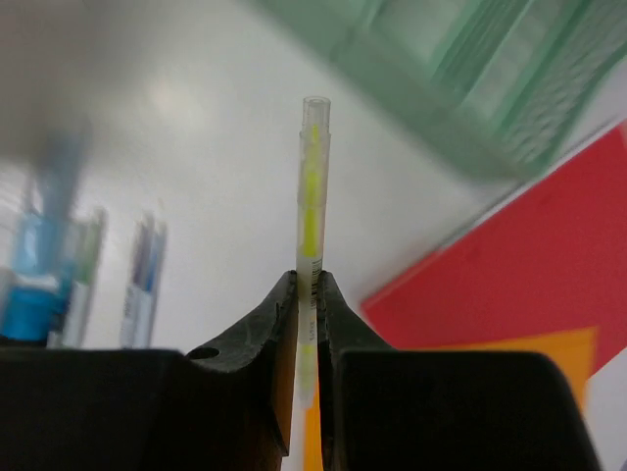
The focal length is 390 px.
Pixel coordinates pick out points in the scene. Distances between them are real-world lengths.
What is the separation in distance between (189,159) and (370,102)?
14.8cm

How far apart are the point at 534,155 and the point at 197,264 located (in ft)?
0.858

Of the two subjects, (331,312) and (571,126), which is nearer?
(331,312)

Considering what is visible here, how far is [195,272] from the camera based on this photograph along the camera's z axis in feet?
0.976

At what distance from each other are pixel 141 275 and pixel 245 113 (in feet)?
0.472

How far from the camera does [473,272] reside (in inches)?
13.67

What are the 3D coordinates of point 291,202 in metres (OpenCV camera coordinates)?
(-0.024, -0.025, 0.307)

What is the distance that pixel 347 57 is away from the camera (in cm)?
26.6

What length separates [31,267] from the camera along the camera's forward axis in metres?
0.265

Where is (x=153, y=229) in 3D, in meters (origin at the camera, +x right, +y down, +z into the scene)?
(-0.125, -0.003, 0.284)

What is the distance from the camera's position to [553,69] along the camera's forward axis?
0.315m

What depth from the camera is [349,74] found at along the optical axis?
289mm

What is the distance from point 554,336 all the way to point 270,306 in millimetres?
387

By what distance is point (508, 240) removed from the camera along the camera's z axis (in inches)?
13.82

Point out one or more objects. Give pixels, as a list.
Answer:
- clear pen (312,196)

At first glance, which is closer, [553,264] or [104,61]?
[104,61]

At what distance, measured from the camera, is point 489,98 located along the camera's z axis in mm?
325
